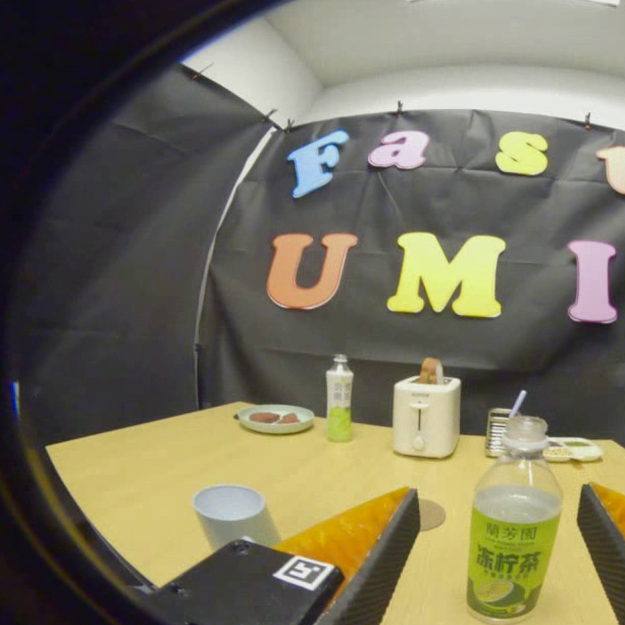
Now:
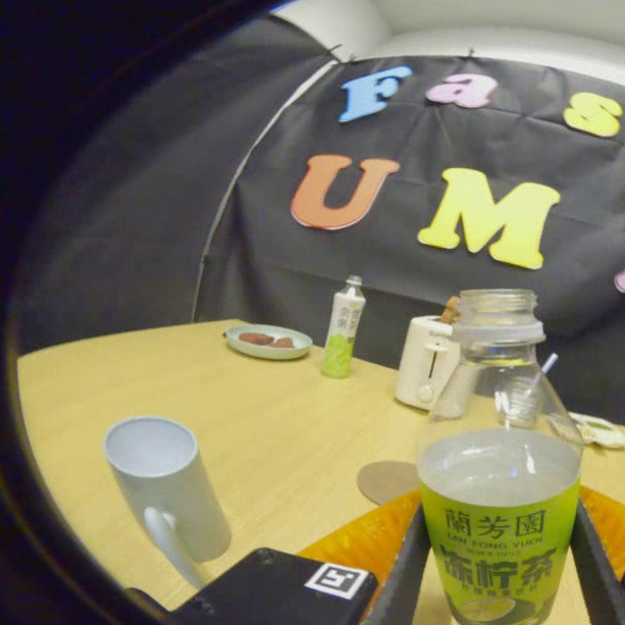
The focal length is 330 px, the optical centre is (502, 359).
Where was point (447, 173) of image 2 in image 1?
[401, 240]
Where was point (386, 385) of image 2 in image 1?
[385, 442]
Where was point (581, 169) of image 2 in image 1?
[520, 212]
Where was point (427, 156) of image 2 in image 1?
[380, 225]
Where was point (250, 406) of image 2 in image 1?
[279, 472]
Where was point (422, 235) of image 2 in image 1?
[390, 303]
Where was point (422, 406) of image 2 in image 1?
[418, 454]
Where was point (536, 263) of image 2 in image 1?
[496, 311]
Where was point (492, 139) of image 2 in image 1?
[436, 198]
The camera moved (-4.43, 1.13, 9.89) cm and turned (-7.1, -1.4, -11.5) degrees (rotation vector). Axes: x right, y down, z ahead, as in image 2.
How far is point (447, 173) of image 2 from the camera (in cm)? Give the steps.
Same point in image 1: (401, 240)
Lens distortion: too large to triangulate
Depth by eye ~ 78.7 cm
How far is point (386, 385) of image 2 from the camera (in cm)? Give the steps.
Same point in image 1: (385, 442)
Lens distortion: too large to triangulate
Depth by eye ~ 61.2 cm
